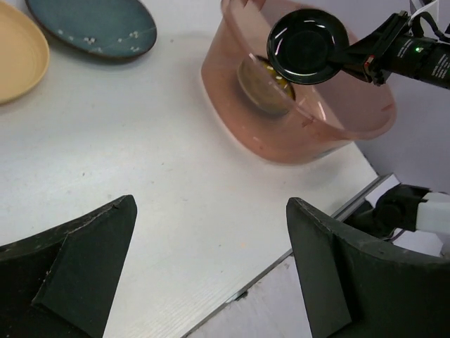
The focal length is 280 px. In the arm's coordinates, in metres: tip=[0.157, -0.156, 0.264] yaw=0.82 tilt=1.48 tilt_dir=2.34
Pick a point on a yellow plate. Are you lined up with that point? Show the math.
Yellow plate: at (24, 46)
Where the gripper would land if lowered vertically: (116, 283)
Error right in the picture ≈ -0.200 m
Error up in the picture ≈ 0.306 m
Picture right, in the arm's axes = (cos(yaw), sin(yaw)) = (cos(0.82), sin(0.82)) = (0.682, 0.731)
Picture up, in the arm's axes = (-sin(yaw), cos(yaw)) = (-0.731, 0.682)
Move = error right · picture right + error up · picture up = -0.200 · (0.682, 0.731) + 0.306 · (-0.731, 0.682) = (-0.360, 0.062) m
New position = tip + move = (0.157, -0.156) + (-0.360, 0.062) = (-0.203, -0.094) m
Length of the move = √((-0.360)² + 0.062²) = 0.365 m
Lined up (within 0.02 m)? 0.365 ≥ 0.02, so no
